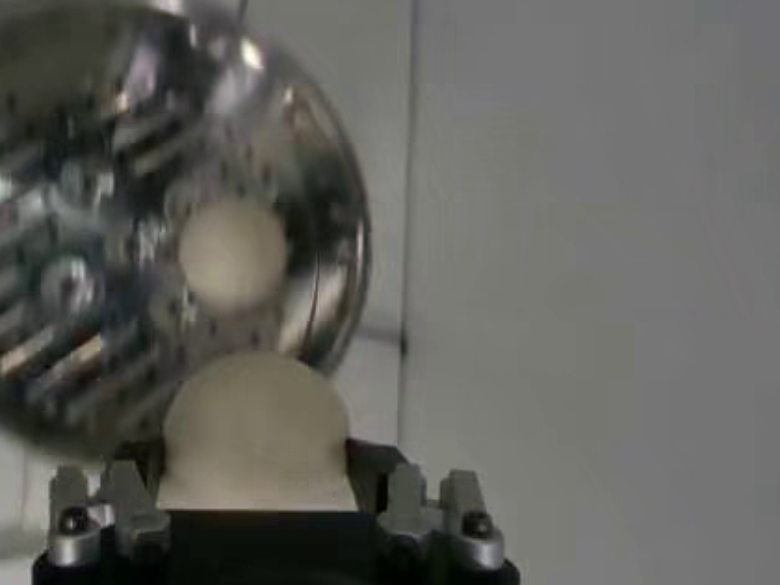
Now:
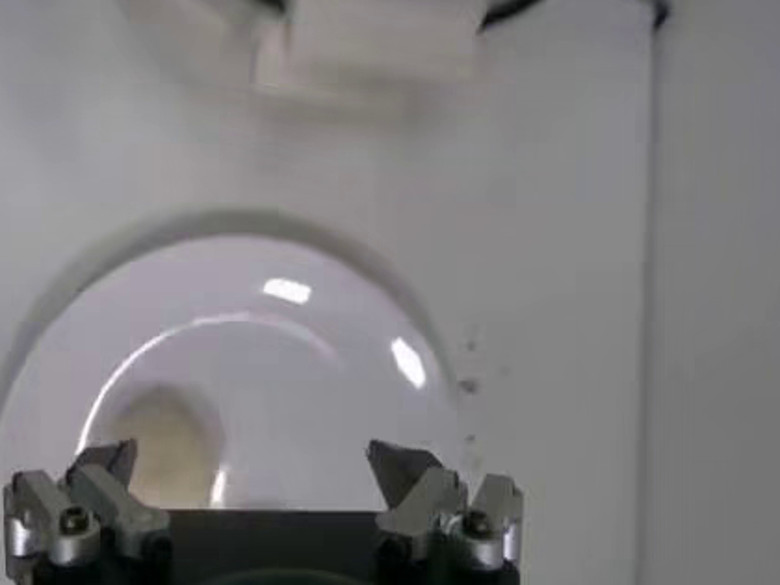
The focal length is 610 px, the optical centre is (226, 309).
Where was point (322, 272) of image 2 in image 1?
hidden
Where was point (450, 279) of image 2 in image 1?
hidden
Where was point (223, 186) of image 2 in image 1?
[29, 505]
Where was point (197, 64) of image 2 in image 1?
hidden
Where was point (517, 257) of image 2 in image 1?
hidden
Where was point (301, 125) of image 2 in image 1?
hidden
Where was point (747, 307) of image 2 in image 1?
out of view
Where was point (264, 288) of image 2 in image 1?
out of view
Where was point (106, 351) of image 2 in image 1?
out of view
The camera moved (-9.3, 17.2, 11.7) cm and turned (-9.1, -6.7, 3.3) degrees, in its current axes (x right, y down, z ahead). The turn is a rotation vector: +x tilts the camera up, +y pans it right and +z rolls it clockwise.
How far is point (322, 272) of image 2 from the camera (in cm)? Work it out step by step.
Same point in image 1: hidden, so can't triangulate
Depth by eye ≈ 40.8 cm
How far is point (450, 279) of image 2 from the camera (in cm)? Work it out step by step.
Same point in image 1: hidden, so can't triangulate
Depth by eye ≈ 44.9 cm
